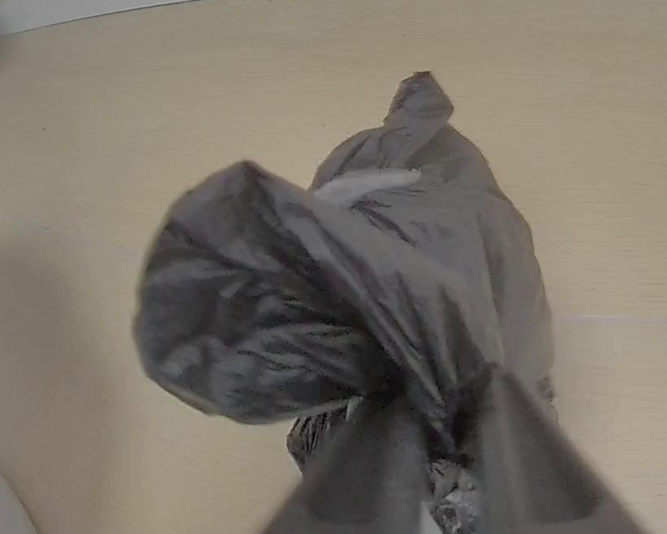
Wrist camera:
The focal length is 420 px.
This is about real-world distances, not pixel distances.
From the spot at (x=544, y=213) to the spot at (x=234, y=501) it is 18.8 centimetres.
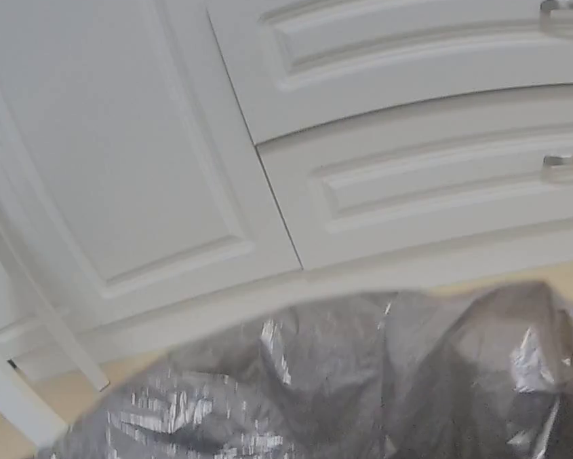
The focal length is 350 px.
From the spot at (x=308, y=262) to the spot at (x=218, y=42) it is 29.9 centimetres.
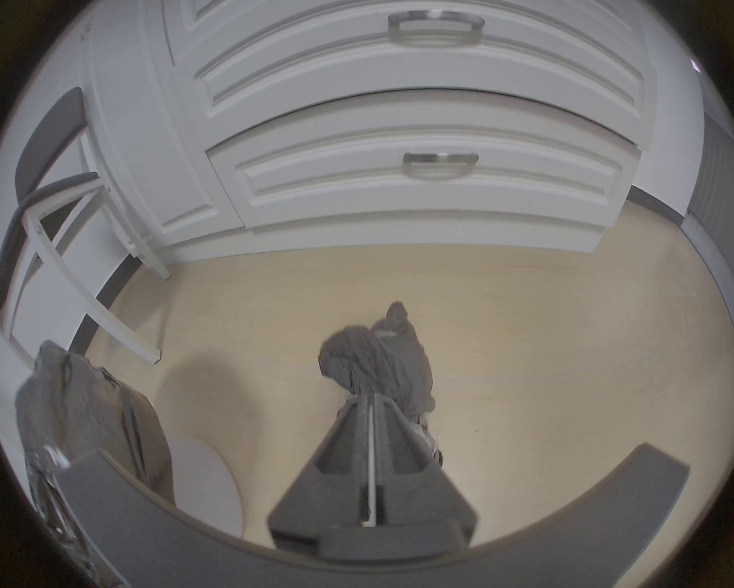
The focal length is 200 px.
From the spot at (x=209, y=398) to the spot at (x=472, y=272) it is 48.6 centimetres.
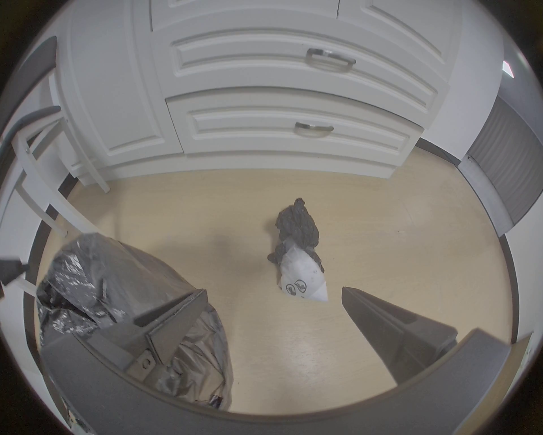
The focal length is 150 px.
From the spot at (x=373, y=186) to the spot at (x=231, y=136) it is 53.0 centimetres.
